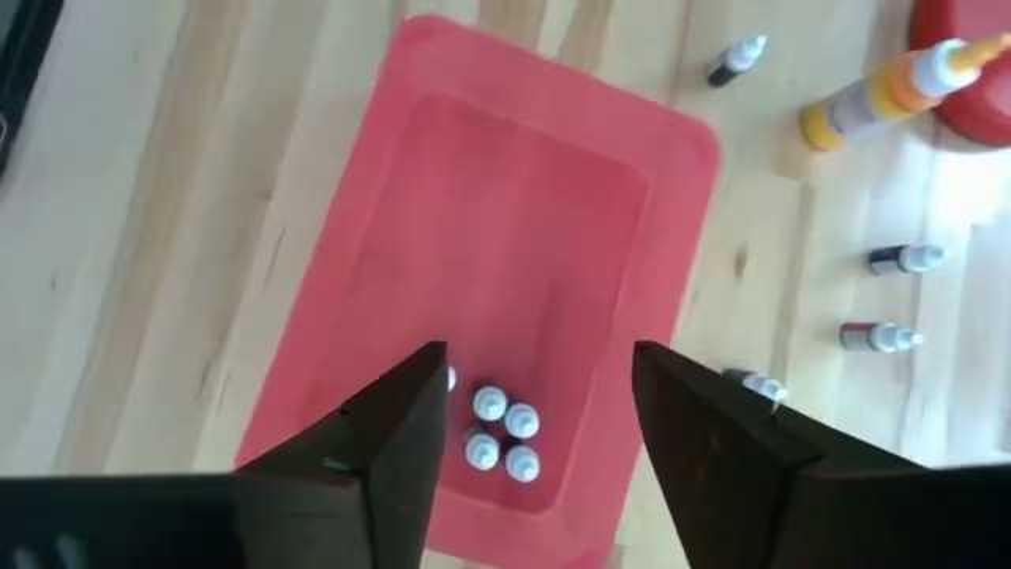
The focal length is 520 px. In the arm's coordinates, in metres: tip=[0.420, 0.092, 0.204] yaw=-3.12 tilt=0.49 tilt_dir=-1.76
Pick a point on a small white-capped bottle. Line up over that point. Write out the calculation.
Small white-capped bottle: at (490, 397)
Where the gripper would land: (484, 356)
Error right in the picture ≈ 0.002 m
Error up in the picture ≈ -0.022 m
Picture right, in the arm's axes = (cos(yaw), sin(yaw)) = (cos(-3.12), sin(-3.12)) = (-1.000, -0.022)
Picture up, in the arm's axes = (-sin(yaw), cos(yaw)) = (0.022, -1.000)
Move = error right * picture right + error up * picture up = 0.002 * (-1.000, -0.022) + (-0.022) * (0.022, -1.000) = (-0.002, 0.022) m
Target = tip + move = (0.420, 0.092) + (-0.002, 0.022) = (0.418, 0.114) m
Length of the move = sqrt((-0.002)^2 + 0.022^2) = 0.022 m
Lined up before the move (within 0.02 m)? 0.022 >= 0.02, so no
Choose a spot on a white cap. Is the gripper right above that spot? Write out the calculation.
White cap: at (522, 416)
Where the gripper would land: (484, 356)
Error right in the picture ≈ 0.018 m
Error up in the picture ≈ -0.031 m
Picture right, in the arm's axes = (cos(yaw), sin(yaw)) = (cos(-3.12), sin(-3.12)) = (-1.000, -0.022)
Picture up, in the arm's axes = (-sin(yaw), cos(yaw)) = (0.022, -1.000)
Move = error right * picture right + error up * picture up = 0.018 * (-1.000, -0.022) + (-0.031) * (0.022, -1.000) = (-0.019, 0.031) m
Target = tip + move = (0.420, 0.092) + (-0.019, 0.031) = (0.401, 0.123) m
Length of the move = sqrt((-0.019)^2 + 0.031^2) = 0.036 m
Lined up (within 0.02 m)? 0.036 >= 0.02, so no
